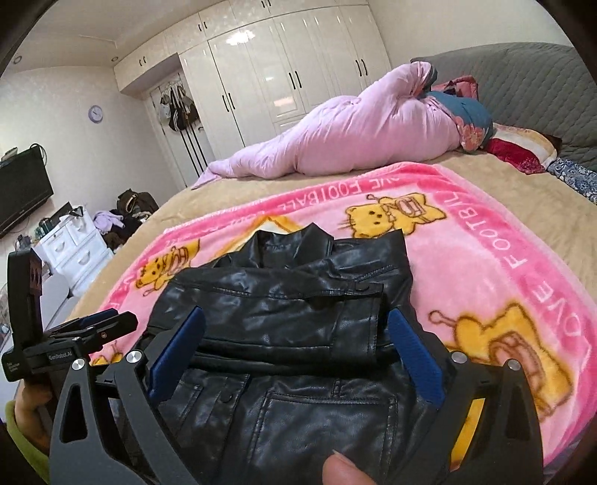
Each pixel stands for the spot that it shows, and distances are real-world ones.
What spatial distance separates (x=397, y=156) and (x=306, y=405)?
79.5 centimetres

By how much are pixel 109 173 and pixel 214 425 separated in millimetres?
2803

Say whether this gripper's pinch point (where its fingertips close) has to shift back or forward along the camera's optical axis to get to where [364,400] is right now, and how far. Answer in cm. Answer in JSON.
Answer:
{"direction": "forward", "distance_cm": 4.6}

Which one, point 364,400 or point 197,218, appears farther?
point 197,218

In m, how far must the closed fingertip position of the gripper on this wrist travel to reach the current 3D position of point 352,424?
0.137

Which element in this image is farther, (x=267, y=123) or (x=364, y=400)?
(x=267, y=123)

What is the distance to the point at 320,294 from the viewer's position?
0.904 feet

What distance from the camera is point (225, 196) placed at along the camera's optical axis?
1.050 meters

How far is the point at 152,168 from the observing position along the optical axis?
8.721 feet

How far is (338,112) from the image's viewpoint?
72.0 cm

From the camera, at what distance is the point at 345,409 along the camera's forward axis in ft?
0.564

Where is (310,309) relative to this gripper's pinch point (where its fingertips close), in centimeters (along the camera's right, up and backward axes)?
(1.6, -4.2, -14.2)

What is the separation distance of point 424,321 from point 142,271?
27.65 inches

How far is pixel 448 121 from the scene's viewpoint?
0.670m

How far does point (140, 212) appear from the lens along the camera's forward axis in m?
1.898

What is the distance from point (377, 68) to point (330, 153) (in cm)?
228.6

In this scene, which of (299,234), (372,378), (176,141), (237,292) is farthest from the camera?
(176,141)

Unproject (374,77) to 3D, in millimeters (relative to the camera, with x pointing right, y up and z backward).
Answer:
(922, 1979, -2055)

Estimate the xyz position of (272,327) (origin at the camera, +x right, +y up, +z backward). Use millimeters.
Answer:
(-29, -100, -264)

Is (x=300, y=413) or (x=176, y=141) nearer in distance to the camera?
(x=300, y=413)

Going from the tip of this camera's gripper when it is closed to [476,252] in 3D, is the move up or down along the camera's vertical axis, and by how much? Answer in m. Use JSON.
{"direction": "up", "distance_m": 0.026}

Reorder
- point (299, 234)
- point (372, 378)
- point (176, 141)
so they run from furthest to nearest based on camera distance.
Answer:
1. point (176, 141)
2. point (299, 234)
3. point (372, 378)

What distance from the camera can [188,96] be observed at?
2.445 metres

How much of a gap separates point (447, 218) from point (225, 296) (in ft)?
1.434

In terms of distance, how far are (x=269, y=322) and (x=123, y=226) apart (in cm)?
191.6

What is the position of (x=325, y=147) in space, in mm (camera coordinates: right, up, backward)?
(106, 352, -773)

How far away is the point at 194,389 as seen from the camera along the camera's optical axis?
9.14 inches
